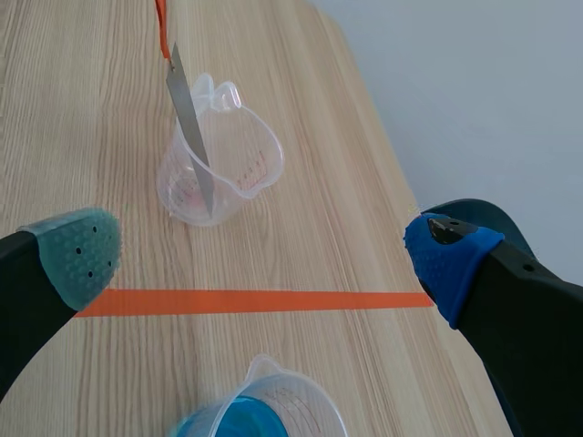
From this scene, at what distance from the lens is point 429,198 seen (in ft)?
3.79

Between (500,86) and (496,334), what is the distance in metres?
1.03

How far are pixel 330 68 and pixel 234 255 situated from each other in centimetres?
47.1

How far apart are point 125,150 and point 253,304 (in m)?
0.18

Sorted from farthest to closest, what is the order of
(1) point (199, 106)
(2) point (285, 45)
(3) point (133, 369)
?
(2) point (285, 45) > (1) point (199, 106) > (3) point (133, 369)

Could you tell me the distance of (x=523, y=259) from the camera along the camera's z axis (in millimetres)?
80

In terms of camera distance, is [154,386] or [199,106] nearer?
[154,386]

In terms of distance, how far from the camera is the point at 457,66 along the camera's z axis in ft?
3.08

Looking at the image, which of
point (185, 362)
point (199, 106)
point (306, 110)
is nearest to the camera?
point (185, 362)

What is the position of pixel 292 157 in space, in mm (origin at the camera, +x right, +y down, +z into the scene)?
(-6, -76, 464)

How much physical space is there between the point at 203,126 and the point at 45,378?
0.717 ft

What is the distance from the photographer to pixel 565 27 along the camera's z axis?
80.1 cm

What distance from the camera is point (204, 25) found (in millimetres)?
495

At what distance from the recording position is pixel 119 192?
302 mm

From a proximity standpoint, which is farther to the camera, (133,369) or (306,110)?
(306,110)

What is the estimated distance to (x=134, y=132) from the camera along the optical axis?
34.0cm

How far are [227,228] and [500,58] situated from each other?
89.3 cm

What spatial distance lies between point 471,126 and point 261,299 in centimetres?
90.9

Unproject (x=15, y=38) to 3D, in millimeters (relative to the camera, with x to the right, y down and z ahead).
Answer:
(-252, -160, 315)

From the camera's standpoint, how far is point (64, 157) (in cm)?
28.8

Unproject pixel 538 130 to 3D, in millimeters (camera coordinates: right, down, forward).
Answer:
(633, -226, 922)

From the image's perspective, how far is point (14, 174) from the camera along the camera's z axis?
0.26 m

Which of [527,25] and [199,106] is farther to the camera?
[527,25]
